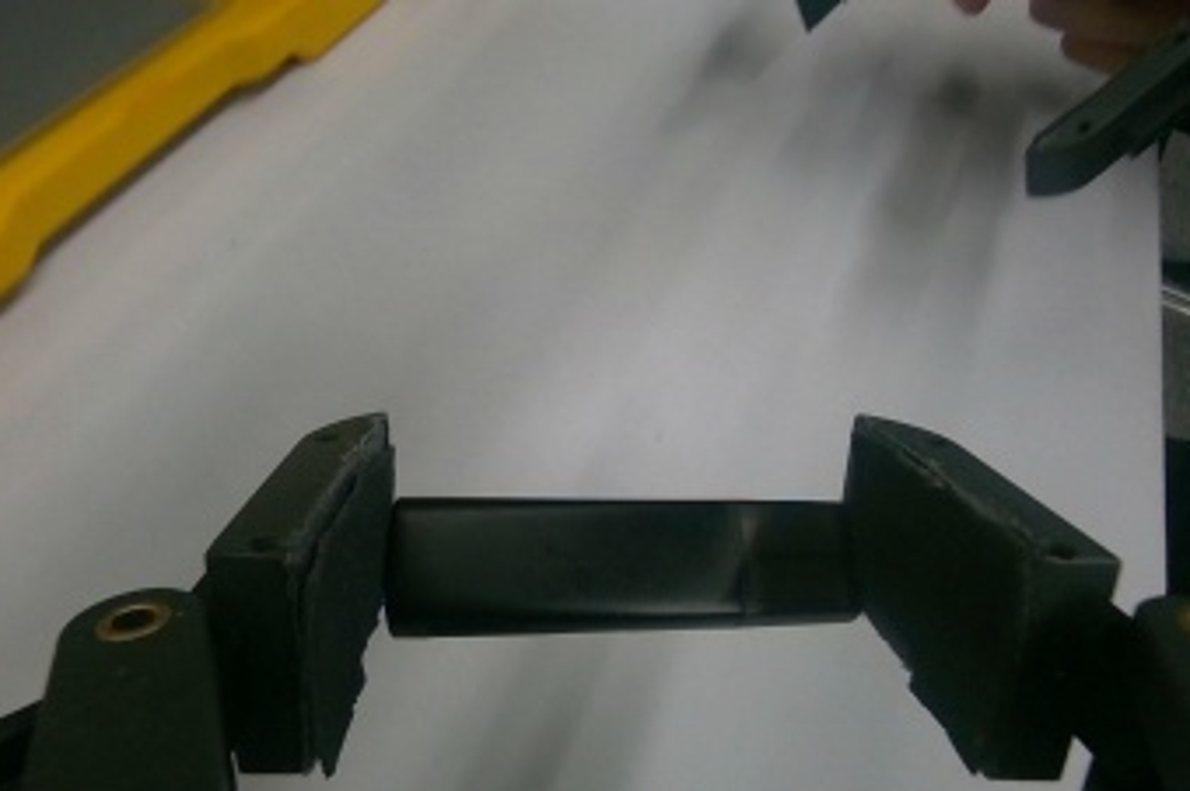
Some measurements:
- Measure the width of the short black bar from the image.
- ~1.4 cm
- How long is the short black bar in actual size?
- ~5.3 cm
